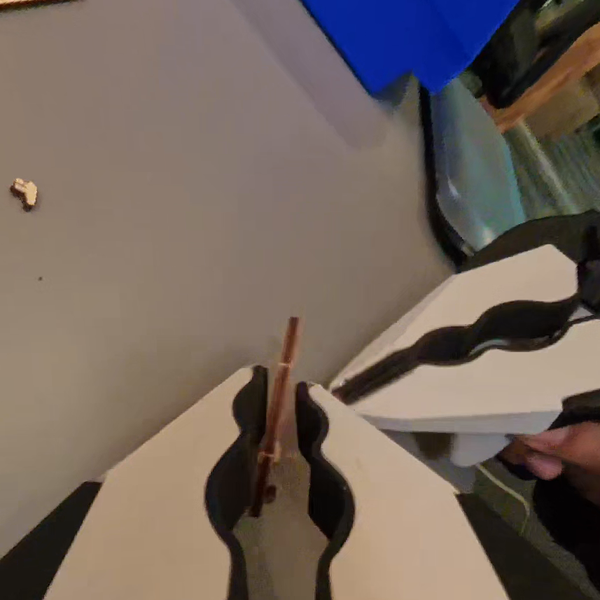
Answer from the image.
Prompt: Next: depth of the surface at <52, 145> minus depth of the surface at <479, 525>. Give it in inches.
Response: 3.4 in.

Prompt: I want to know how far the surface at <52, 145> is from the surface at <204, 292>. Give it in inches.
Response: 2.2 in.

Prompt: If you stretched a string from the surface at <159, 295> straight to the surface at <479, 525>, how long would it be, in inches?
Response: 4.6 in.

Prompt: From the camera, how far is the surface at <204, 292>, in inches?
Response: 7.2 in.

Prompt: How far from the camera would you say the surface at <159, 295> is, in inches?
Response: 6.7 in.

